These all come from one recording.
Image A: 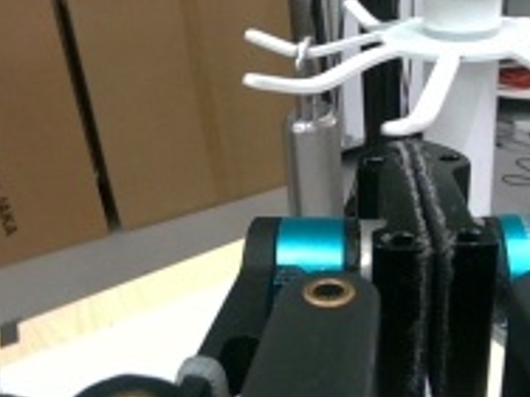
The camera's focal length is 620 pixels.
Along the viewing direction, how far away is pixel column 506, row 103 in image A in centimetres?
The image puts pixel column 506, row 103 in image A at a depth of 305 cm.
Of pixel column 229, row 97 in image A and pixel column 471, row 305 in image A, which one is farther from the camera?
Between pixel column 471, row 305 in image A and pixel column 229, row 97 in image A, the greater distance from the camera belongs to pixel column 229, row 97 in image A.
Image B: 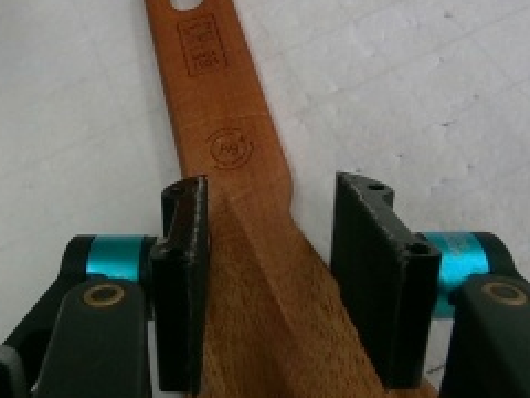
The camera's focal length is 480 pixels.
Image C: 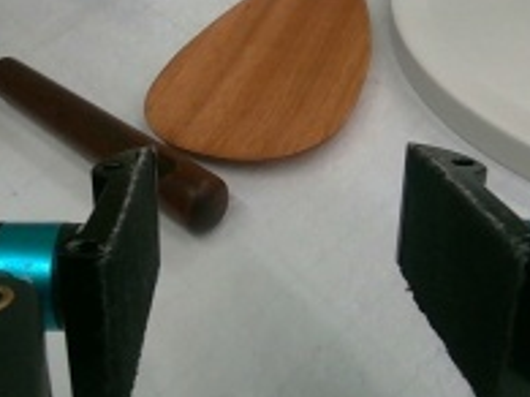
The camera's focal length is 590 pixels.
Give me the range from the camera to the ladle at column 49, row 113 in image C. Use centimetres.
The estimated depth of the ladle at column 49, row 113 in image C from the camera is 21 cm.
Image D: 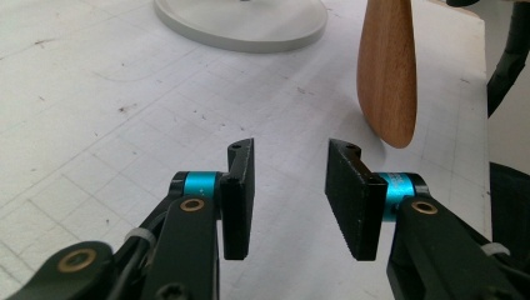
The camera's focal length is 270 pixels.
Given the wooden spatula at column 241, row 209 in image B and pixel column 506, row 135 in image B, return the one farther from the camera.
Seen from the camera, of the wooden spatula at column 241, row 209 in image B and pixel column 506, row 135 in image B the further one is pixel column 506, row 135 in image B.
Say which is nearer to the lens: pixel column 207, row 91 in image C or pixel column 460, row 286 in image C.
Of pixel column 207, row 91 in image C and pixel column 460, row 286 in image C, the camera is closer to pixel column 460, row 286 in image C.
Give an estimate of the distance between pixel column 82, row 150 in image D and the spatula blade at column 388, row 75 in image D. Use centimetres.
The real-world distance between pixel column 82, row 150 in image D and the spatula blade at column 388, row 75 in image D is approximately 20 cm.
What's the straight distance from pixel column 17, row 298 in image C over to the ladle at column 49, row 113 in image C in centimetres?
Taking depth into account, pixel column 17, row 298 in image C and the ladle at column 49, row 113 in image C are 16 cm apart.
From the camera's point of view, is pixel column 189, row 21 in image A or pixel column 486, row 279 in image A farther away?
Comparing how far pixel column 486, row 279 in image A and pixel column 189, row 21 in image A are from the camera, the farther is pixel column 189, row 21 in image A.
